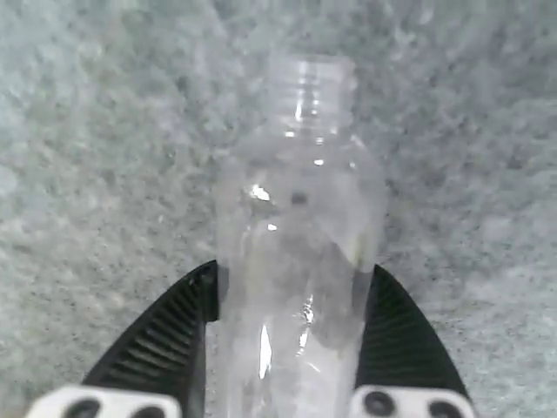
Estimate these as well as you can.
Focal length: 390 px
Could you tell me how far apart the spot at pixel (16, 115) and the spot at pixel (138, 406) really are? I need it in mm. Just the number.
94
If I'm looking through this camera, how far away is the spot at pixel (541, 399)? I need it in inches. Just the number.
6
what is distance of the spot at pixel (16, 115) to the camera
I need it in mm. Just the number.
117
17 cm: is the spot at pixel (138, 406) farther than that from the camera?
No
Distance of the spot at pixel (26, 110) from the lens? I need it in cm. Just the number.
12
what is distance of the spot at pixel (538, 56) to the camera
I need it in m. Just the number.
0.10
